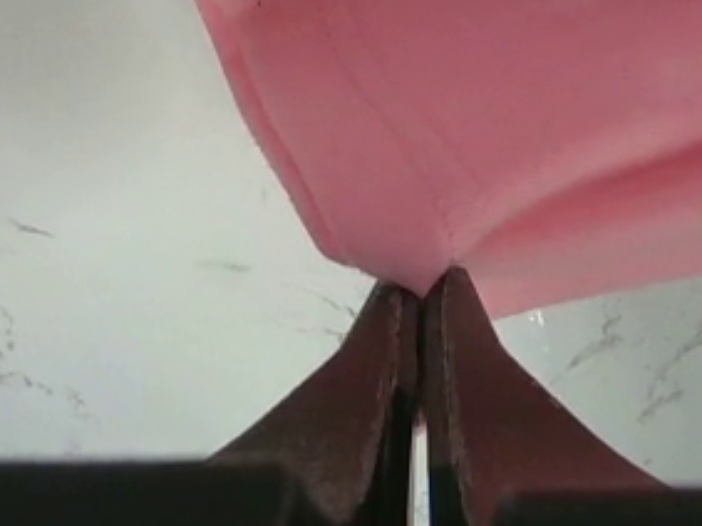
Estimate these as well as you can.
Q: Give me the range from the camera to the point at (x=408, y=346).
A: 11.1 centimetres
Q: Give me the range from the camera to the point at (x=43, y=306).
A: 24.7 centimetres
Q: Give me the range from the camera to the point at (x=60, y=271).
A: 23.9 centimetres
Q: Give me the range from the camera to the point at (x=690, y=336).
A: 26.0 centimetres
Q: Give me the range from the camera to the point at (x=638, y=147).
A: 19.2 centimetres
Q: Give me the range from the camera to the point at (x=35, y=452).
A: 28.7 centimetres
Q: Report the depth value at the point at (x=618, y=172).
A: 19.6 centimetres
